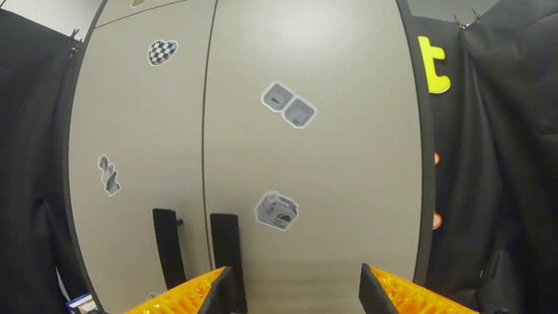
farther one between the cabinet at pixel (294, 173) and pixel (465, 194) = pixel (465, 194)
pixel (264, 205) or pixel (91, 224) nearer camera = pixel (264, 205)
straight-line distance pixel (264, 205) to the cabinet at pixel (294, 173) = 5.1 cm
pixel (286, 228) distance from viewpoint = 26.6 cm
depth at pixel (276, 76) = 27.4 cm
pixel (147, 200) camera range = 29.6 cm
